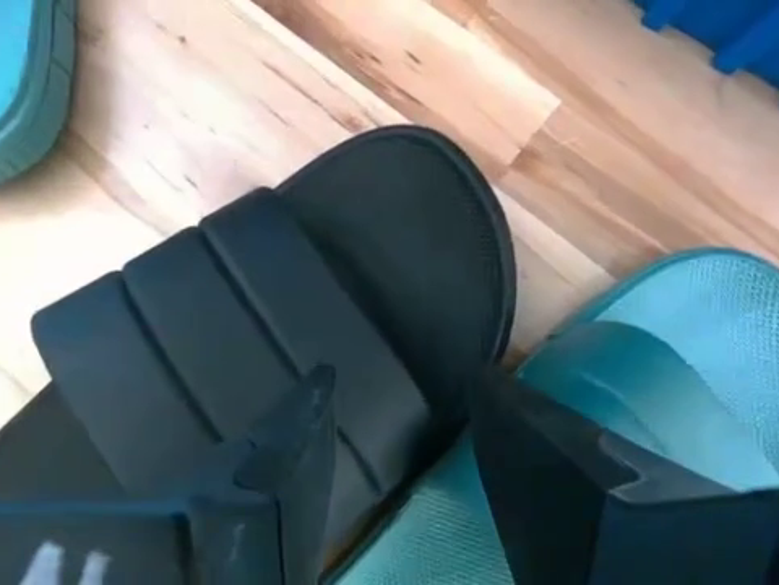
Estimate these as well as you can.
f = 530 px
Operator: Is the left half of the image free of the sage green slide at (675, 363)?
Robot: Yes
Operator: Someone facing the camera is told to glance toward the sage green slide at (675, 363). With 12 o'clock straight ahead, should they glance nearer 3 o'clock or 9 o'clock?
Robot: 9 o'clock
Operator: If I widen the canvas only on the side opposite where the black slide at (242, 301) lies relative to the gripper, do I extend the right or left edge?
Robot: Right
